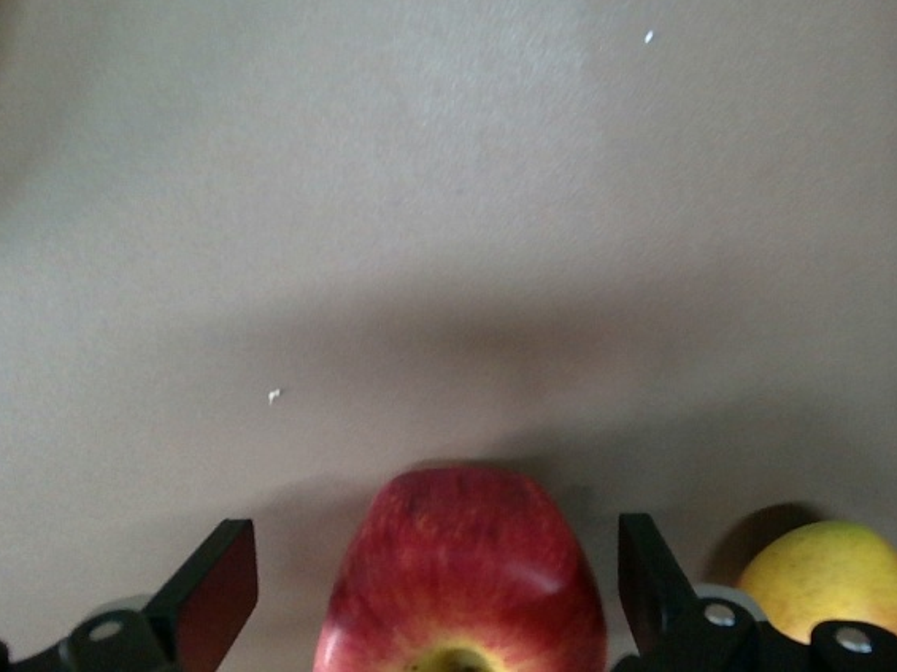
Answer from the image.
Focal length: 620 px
Input: If the red apple is towed to the right on screen, is it being pulled toward the red-yellow fruit seen at x=856, y=594?
Output: Yes.
Input: If things can only be pushed rightward in the camera's view, which of the red-yellow fruit seen at x=856, y=594 or the red apple should be pushed to widen the gap between them?
Output: The red-yellow fruit.
